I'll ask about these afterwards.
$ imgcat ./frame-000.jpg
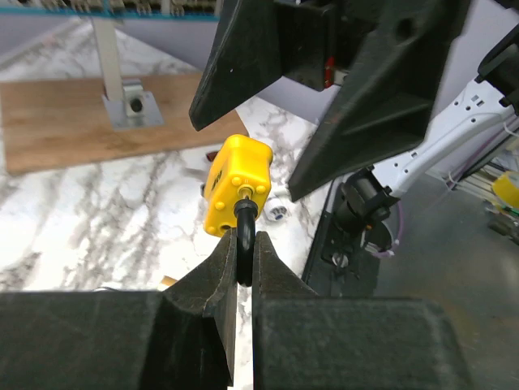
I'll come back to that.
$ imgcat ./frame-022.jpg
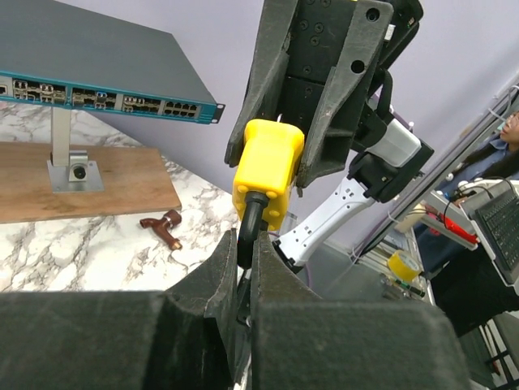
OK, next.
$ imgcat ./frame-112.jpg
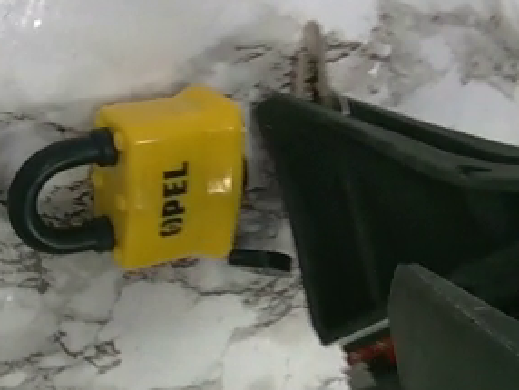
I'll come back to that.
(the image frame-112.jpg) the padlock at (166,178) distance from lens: 7 inches
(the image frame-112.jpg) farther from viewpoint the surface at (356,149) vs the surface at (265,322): The surface at (265,322)
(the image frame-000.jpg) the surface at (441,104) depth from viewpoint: 27 inches
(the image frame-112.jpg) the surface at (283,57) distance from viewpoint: 10 inches
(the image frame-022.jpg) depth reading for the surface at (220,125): 34 inches
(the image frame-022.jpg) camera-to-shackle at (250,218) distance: 5 inches
